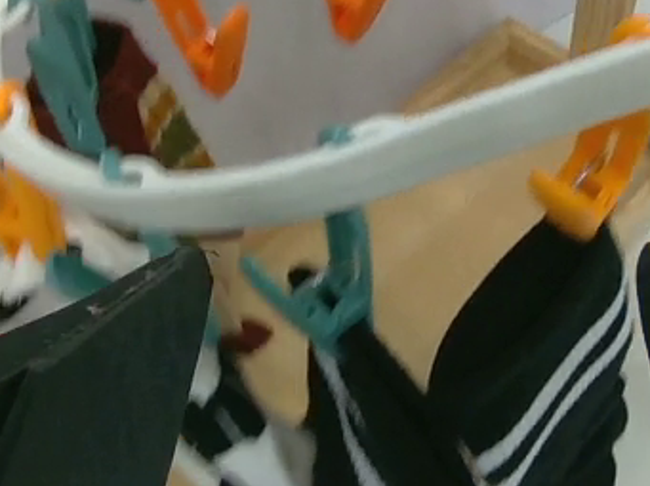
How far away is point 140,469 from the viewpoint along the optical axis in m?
0.12

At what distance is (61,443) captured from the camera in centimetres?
9.8

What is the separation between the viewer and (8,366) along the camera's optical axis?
0.09m

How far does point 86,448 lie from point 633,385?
0.54 metres

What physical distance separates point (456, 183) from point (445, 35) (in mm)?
151

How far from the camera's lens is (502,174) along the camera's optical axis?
2.238ft

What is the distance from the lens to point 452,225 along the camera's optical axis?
66.2cm

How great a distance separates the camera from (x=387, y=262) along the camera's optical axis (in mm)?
654

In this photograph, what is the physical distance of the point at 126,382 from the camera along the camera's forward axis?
0.12 m

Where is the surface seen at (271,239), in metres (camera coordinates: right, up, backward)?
(-0.046, 0.004, -0.679)

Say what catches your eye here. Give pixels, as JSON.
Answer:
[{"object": "white oval plastic lattice hanger", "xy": [426, 138]}]

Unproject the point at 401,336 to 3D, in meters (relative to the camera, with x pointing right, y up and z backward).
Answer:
(0.063, -0.075, -0.616)

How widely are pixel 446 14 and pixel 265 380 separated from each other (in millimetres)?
372

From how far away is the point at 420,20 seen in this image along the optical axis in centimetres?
67.7
